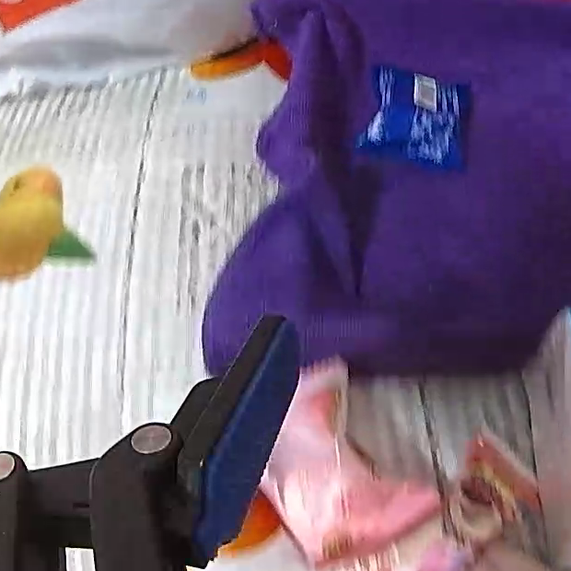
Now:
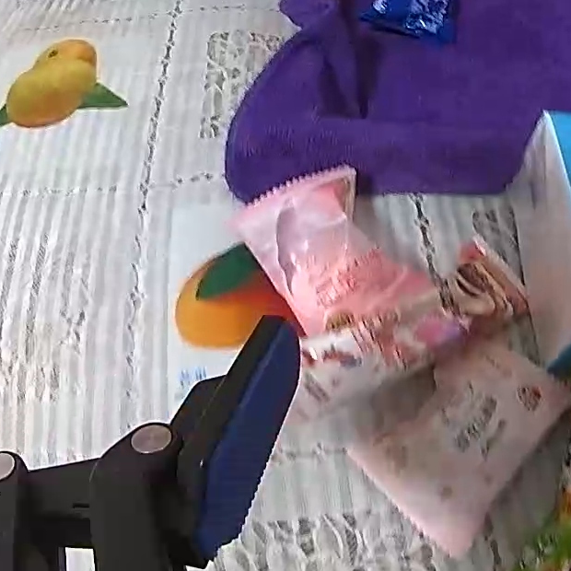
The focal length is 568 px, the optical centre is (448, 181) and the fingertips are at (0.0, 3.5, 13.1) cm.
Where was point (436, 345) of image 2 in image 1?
out of view
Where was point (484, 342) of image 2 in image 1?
[490, 553]
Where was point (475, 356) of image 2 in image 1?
[480, 570]
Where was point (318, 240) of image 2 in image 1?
[309, 463]
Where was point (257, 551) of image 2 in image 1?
out of view
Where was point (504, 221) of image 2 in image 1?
[516, 403]
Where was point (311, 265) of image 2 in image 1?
[304, 488]
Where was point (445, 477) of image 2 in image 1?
out of view
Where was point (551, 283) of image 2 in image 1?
[564, 494]
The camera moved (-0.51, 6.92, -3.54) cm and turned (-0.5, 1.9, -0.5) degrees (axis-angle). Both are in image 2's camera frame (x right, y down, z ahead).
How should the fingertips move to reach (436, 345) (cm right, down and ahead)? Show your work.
Match in image 1: out of view, so can't triangulate
Depth by eye ≈ 18.0 cm
Right of the camera ≈ -0.4 cm
Down from the camera ≈ 5.4 cm
From the fingertips = (right, down, depth) − fingertips = (-0.4, 5.4, 18.0) − (0.0, 3.5, 13.1) = (-0.4, 1.9, 4.9) cm
If I closed now, would that point be between the fingertips? no
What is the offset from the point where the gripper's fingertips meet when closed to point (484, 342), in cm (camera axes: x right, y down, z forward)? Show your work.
Match in image 1: (490, 553)
Lens distortion: too large to triangulate
Depth by eye ≈ 20.7 cm
Right of the camera ≈ 1.4 cm
Down from the camera ≈ 6.0 cm
From the fingertips = (right, down, depth) − fingertips = (1.4, 6.0, 20.7) − (0.0, 3.5, 13.1) = (1.4, 2.5, 7.6) cm
If I closed now, would that point be between the fingertips? no
